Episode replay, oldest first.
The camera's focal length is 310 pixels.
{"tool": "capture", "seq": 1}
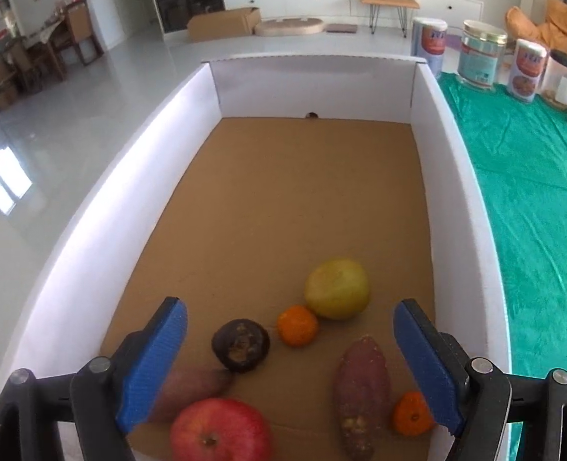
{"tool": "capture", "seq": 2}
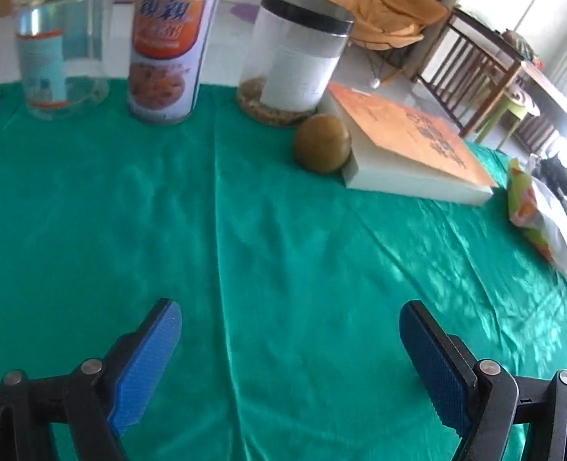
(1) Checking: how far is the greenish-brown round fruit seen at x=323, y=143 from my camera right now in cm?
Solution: 23.2 centimetres
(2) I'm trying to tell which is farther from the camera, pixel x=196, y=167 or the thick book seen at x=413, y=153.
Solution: The thick book seen at x=413, y=153
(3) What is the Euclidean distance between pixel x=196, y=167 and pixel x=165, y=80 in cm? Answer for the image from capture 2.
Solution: 7.2 centimetres
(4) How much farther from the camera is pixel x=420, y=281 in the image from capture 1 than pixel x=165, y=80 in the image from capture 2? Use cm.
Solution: 4.9 centimetres
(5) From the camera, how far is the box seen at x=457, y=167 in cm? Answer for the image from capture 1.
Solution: 20.1 centimetres
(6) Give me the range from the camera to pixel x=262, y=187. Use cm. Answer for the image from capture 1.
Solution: 33.9 centimetres
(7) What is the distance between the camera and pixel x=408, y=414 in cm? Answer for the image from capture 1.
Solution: 16.6 centimetres
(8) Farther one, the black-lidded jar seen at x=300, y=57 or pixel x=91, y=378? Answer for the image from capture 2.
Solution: The black-lidded jar seen at x=300, y=57
